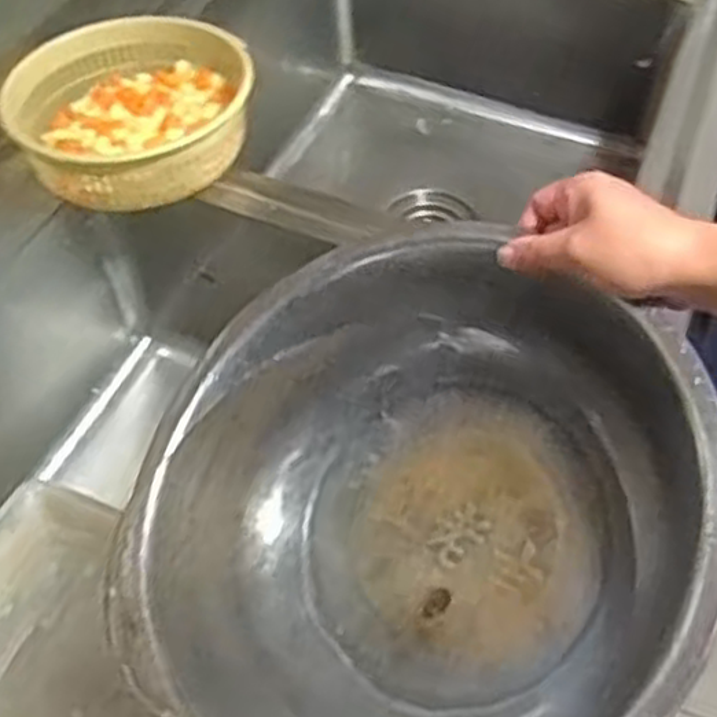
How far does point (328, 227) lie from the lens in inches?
30.51

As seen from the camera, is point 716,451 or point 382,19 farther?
point 382,19

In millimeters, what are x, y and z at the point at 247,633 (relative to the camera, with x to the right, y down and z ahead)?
(-59, 146, 546)

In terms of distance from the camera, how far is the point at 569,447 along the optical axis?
0.578 metres

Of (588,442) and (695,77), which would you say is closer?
(588,442)

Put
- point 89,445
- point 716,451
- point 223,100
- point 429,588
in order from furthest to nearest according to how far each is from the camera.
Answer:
point 89,445 → point 223,100 → point 429,588 → point 716,451

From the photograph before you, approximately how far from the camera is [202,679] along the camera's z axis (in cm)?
50.5

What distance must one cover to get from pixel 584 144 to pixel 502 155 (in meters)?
0.105

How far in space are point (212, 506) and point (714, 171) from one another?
82.2 centimetres

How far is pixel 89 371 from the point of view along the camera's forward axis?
951 mm

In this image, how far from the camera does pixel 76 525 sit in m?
0.838

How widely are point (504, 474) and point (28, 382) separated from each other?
50.9 centimetres

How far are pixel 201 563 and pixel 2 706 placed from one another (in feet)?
1.126

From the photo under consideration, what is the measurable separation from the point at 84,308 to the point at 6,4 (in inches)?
12.01

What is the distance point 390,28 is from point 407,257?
70.0 cm

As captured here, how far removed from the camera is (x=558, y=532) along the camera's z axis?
0.549 metres

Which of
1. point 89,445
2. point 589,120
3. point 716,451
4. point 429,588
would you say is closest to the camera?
point 716,451

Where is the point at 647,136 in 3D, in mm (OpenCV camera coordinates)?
(360, -275, 1123)

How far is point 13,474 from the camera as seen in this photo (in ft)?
2.894

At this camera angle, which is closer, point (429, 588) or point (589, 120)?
point (429, 588)

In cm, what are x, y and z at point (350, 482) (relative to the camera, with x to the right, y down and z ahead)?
(-0.4, 7.4, 60.2)

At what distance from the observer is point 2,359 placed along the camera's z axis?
2.907ft

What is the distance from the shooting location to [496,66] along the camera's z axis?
1.173 meters
